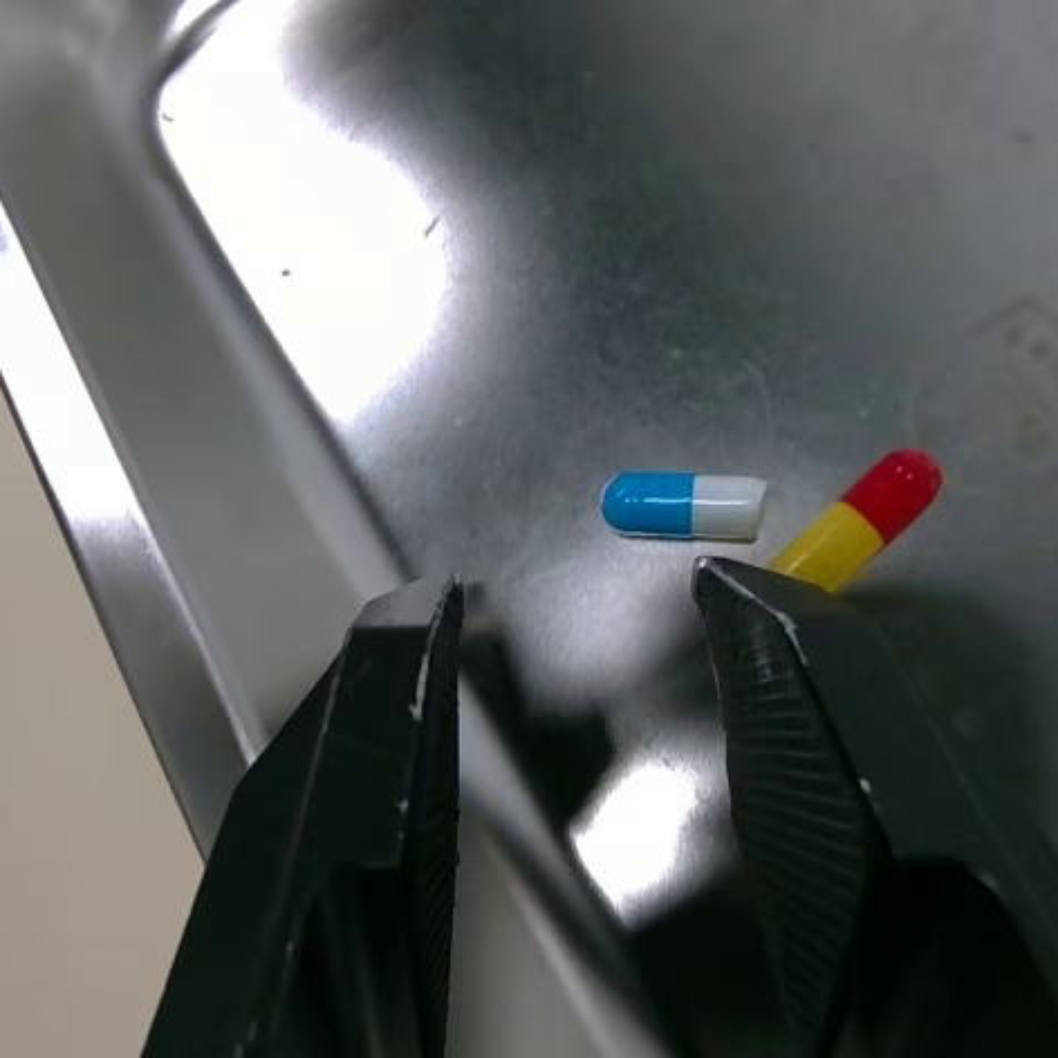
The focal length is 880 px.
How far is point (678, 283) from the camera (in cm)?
11.5
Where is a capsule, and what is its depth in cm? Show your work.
Position in the image: (644, 503)
Endpoints: (601, 502), (762, 509)
Apparent size = √((762 − 601)² + (509 − 502)²) = 161 px
True size ≈ 1.9 cm
Depth = focal length × true size ÷ apparent size = 880 × 1.9 ÷ 161 = 10.4 cm
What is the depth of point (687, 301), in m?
0.114
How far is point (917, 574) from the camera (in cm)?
9.9
